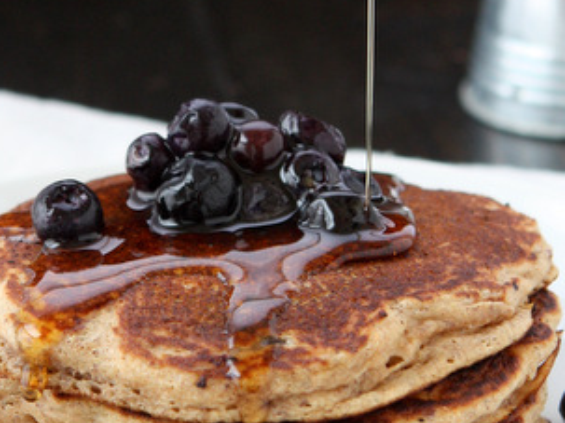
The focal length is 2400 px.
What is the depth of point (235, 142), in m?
0.443
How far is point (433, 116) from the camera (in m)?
0.652
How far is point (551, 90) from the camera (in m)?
0.629
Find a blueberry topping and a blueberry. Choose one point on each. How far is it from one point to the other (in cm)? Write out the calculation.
Blueberry topping: at (250, 174), depth: about 44.2 cm
Blueberry: at (196, 194), depth: about 43.1 cm
Difference across the image: about 1.1 cm
Depth difference = 44.2 - 43.1 = 1.1 cm
Straight-line distance = sqrt(difference across the image^2 + depth difference^2) = sqrt(1.1^2 + 1.1^2) = 1.6 cm
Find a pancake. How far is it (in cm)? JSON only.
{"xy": [254, 356], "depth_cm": 40.1}
